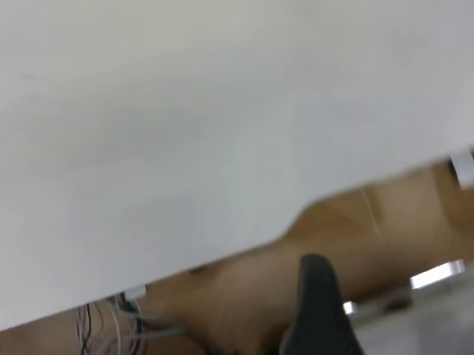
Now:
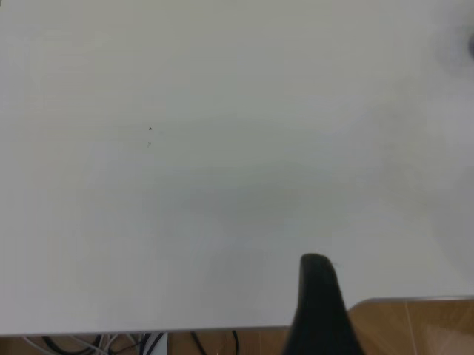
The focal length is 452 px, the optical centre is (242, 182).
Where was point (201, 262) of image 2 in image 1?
[132, 215]
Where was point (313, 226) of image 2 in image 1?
[240, 143]
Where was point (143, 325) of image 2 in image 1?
[91, 296]
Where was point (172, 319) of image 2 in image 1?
[120, 280]
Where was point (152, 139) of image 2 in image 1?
[33, 90]
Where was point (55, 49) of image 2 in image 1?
out of view
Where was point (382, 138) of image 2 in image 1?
[290, 24]
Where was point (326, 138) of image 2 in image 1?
[231, 39]
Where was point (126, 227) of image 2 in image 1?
[37, 200]
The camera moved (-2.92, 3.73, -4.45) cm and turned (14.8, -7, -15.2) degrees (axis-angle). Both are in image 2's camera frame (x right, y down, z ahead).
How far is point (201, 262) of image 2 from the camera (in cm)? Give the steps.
Same point in image 1: (132, 215)
Lens distortion: small
Without the rotation = (132, 215) rotated by (-14.8, 7, 15.2) degrees = (165, 310)
Disparity in y = 310 - 262 = 48 px
Pixels from centre = 310 - 182 = 128 px
Depth = (focal length * move down - pixels from centre * move ahead) / disparity = (452 * 3.73 - 128 * (-4.45)) / 48 = (1685.96 - (-569.6)) / 48 = 2255.56 / 48 = 47.0 cm
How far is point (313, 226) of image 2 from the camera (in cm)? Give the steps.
Same point in image 1: (240, 143)
Lens distortion: small
Without the rotation = (240, 143) rotated by (-14.8, 7, 15.2) degrees = (290, 268)
Disparity in y = 268 - 226 = 42 px
Pixels from centre = 268 - 182 = 86 px
Depth = (focal length * move down - pixels from centre * move ahead) / disparity = (452 * 3.73 - 86 * (-4.45)) / 42 = (1685.96 - (-382.7)) / 42 = 2068.66 / 42 = 49.3 cm
